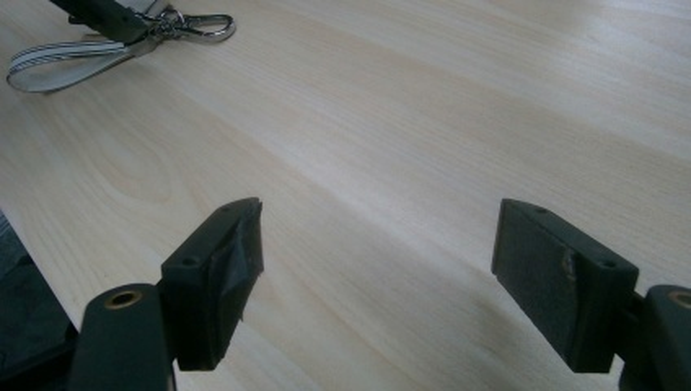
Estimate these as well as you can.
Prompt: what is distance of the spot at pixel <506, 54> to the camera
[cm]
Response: The depth is 16.8cm.

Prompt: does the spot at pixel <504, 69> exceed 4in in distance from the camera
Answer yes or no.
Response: Yes

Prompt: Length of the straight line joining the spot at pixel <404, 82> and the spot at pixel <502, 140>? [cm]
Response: approx 5.5cm

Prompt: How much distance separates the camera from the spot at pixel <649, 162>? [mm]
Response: I'd estimate 132mm.

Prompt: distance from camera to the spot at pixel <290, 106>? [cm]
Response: It's about 18.1cm away.

